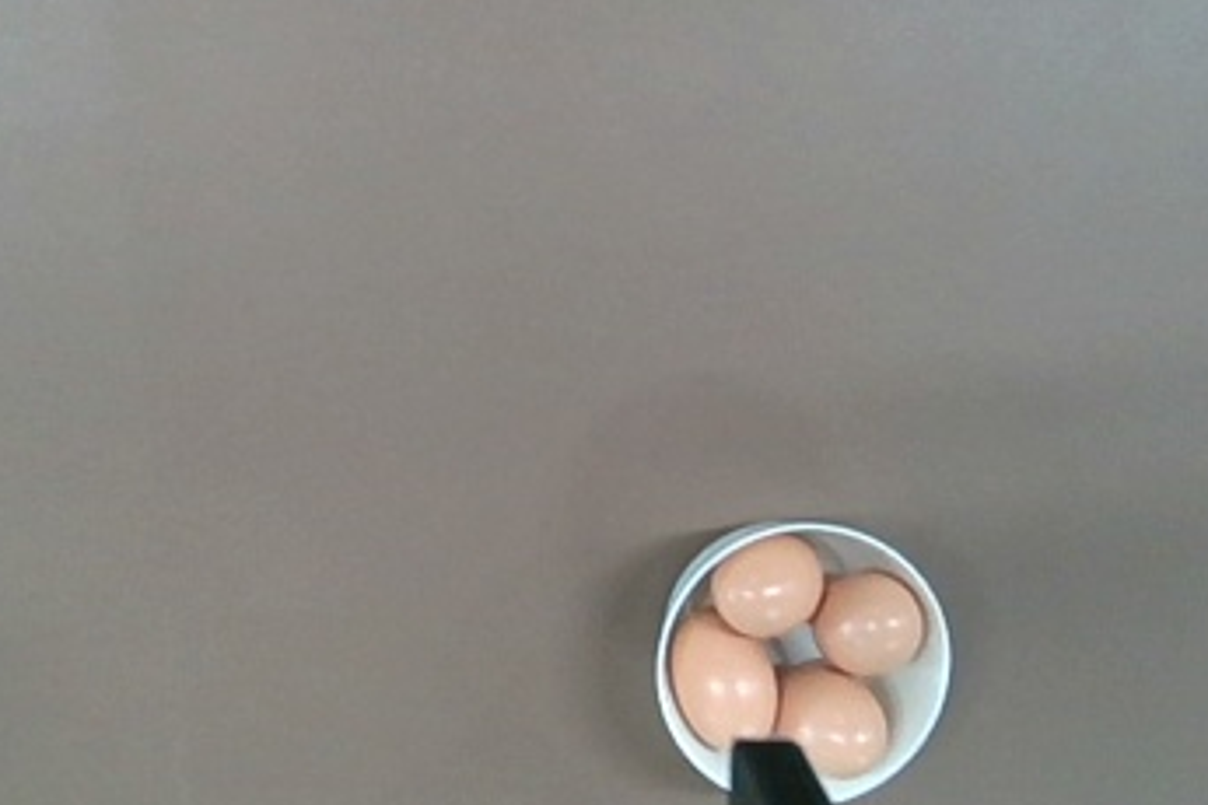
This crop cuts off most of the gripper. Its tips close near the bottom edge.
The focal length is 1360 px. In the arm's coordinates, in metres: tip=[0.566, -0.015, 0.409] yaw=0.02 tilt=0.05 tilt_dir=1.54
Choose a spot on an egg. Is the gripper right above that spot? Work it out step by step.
Egg: at (768, 582)
Spot straight below the gripper: (395, 349)
Offset right in the image ≈ 0.146 m
Offset up in the image ≈ -0.089 m
Image right, in the arm's axes = (cos(yaw), sin(yaw)) = (cos(0.02), sin(0.02)) = (1.000, 0.020)
Image up, in the arm's axes = (-sin(yaw), cos(yaw)) = (-0.020, 1.000)
Move = offset right * image right + offset up * image up = 0.146 * (1.000, 0.020) + (-0.089) * (-0.020, 1.000) = (0.148, -0.086) m
Goal = tip + move = (0.566, -0.015) + (0.148, -0.086) = (0.714, -0.101) m
Distance to move = sqrt(0.148^2 + (-0.086)^2) = 0.171 m
Lined up (within 0.02 m)? 0.171 >= 0.02, so no
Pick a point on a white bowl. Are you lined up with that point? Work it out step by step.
White bowl: at (908, 691)
Spot straight below the gripper: (395, 349)
Offset right in the image ≈ 0.206 m
Offset up in the image ≈ -0.137 m
Image right, in the arm's axes = (cos(yaw), sin(yaw)) = (cos(0.02), sin(0.02)) = (1.000, 0.020)
Image up, in the arm's axes = (-sin(yaw), cos(yaw)) = (-0.020, 1.000)
Move = offset right * image right + offset up * image up = 0.206 * (1.000, 0.020) + (-0.137) * (-0.020, 1.000) = (0.209, -0.133) m
Goal = tip + move = (0.566, -0.015) + (0.209, -0.133) = (0.775, -0.148) m
Distance to move = sqrt(0.209^2 + (-0.133)^2) = 0.248 m
Lined up (within 0.02 m)? 0.248 >= 0.02, so no
